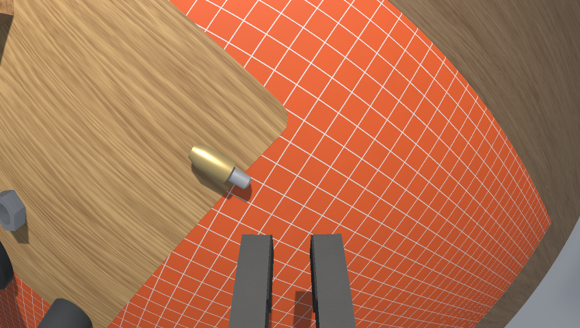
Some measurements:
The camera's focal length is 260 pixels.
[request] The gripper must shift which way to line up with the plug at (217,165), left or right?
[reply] Should be left.
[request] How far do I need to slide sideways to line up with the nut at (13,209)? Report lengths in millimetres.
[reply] About 232 mm to the left.
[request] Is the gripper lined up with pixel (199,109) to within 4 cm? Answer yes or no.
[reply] no
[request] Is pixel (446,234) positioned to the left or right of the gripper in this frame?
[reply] Right, judging by the image.
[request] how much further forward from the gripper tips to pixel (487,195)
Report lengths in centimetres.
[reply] 8.1 cm ahead.
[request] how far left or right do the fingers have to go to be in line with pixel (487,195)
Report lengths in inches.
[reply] About 7.8 in to the right.
